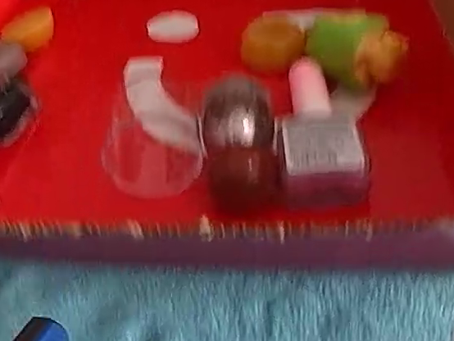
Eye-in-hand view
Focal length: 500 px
[request] Confirm or deny: the green-and-yellow toy located at <353, 46> is wider than 1 in.
[reply] yes
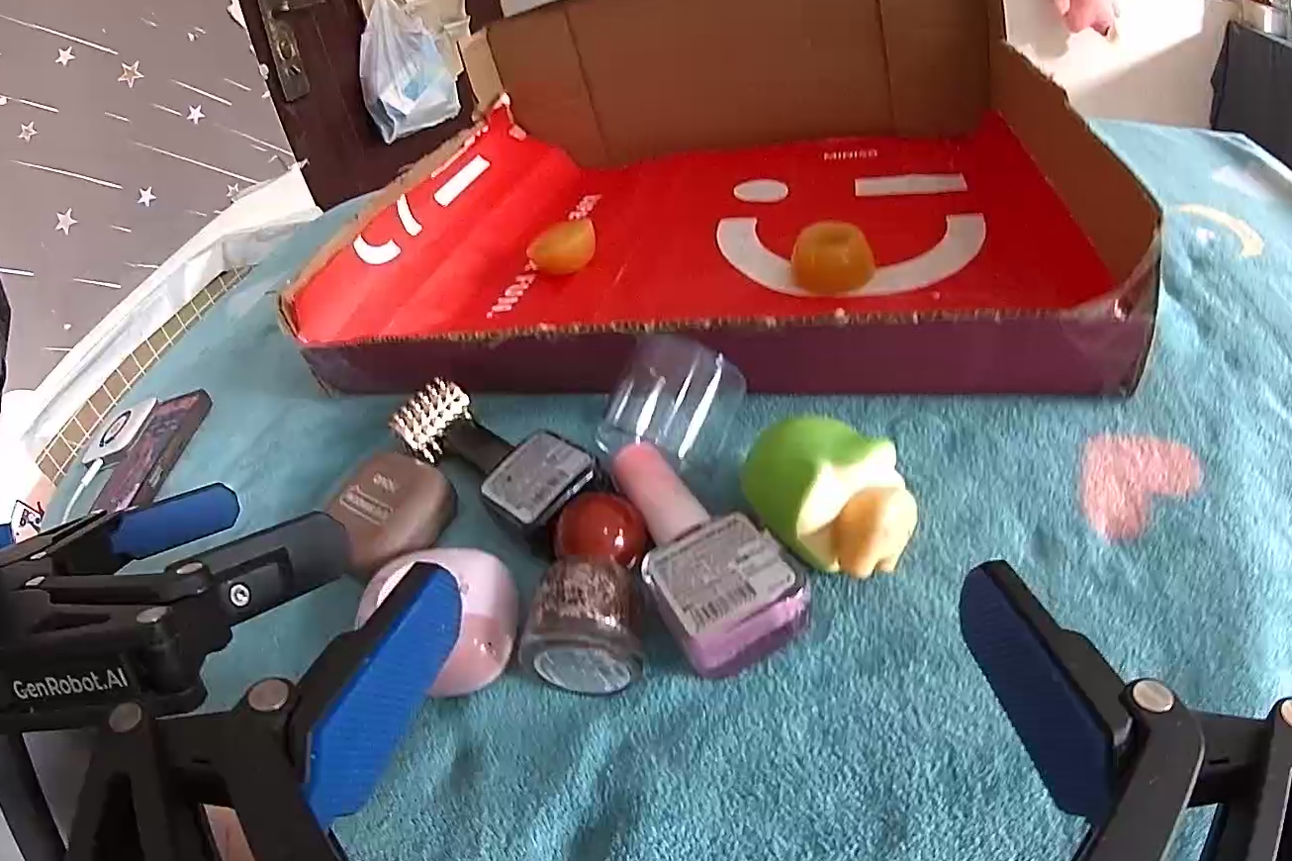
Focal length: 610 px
[request] Confirm or deny: the green toy located at <824, 485> is wider than 4 in.
[reply] no
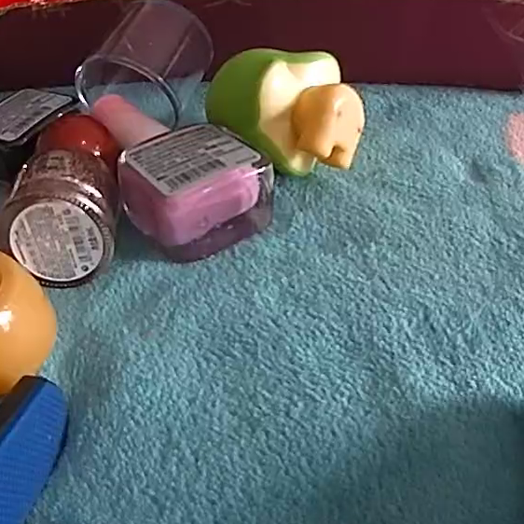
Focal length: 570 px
[request] Confirm or deny: the green apple-shaped toy located at <289, 106> is wider than 3 in.
[reply] no
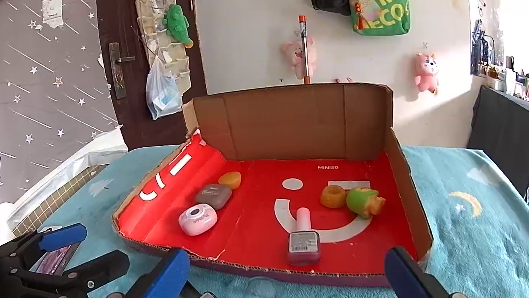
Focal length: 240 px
[request] Confirm or deny: the pink nail polish bottle located at <303, 250> is wider than 3 in.
[reply] no
